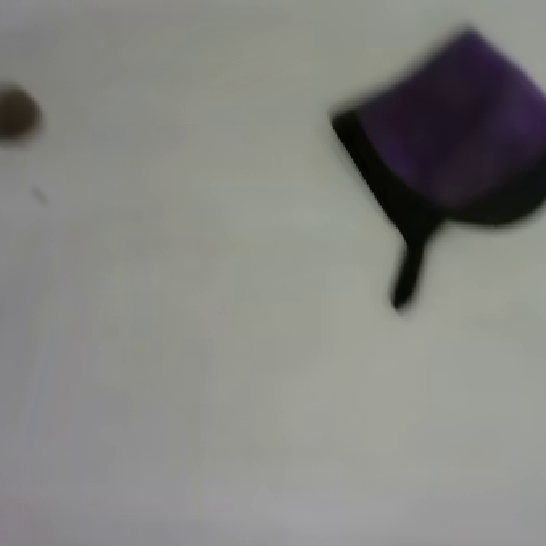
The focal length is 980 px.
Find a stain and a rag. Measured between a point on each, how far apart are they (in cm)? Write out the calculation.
Stain: at (10, 111), depth ≈ 57.7 cm
Rag: at (459, 140), depth ≈ 57.4 cm
Gap across the image ≈ 26.3 cm
Depth gap = 57.7 - 57.4 = 0.3 cm
Straight-line distance = √(gap across the image² + depth gap²) = √(26.3² + 0.3²) = 26.3 cm
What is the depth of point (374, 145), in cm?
57.0
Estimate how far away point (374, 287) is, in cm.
55.0
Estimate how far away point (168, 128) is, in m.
0.579
